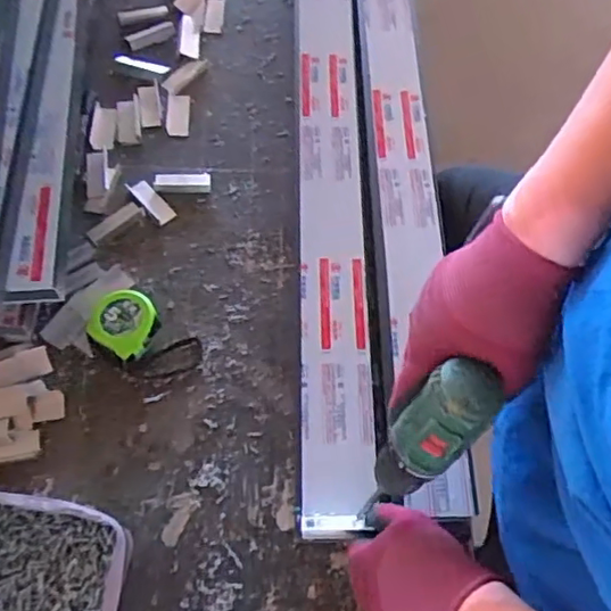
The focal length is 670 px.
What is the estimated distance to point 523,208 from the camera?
0.410 meters

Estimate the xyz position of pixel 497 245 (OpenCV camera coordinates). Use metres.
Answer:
(0.124, -0.039, 0.430)

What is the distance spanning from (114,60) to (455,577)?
2.442 feet

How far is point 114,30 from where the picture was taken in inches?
35.55

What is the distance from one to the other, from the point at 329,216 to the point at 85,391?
322 mm

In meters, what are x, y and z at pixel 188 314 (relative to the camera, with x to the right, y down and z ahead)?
(-0.127, 0.010, 0.727)

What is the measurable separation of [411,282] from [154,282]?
0.283 metres

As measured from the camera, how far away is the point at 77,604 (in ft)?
1.900

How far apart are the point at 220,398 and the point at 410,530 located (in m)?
0.249

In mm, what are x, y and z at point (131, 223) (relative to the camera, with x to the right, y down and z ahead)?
(-201, -95, 773)

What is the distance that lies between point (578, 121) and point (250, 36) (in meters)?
0.624

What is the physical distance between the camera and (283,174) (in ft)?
2.679

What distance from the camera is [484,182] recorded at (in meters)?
0.783

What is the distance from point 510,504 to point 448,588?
0.092m

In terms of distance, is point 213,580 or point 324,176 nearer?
point 213,580

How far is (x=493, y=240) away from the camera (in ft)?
1.422

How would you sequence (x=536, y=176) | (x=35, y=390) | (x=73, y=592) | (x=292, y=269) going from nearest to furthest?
1. (x=536, y=176)
2. (x=73, y=592)
3. (x=35, y=390)
4. (x=292, y=269)

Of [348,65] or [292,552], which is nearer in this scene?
[292,552]

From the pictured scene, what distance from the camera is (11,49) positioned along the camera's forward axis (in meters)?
0.704

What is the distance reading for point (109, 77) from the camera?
87.4 cm

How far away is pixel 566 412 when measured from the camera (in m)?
0.391

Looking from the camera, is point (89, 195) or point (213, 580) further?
point (89, 195)

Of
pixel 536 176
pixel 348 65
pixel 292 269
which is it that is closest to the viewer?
pixel 536 176
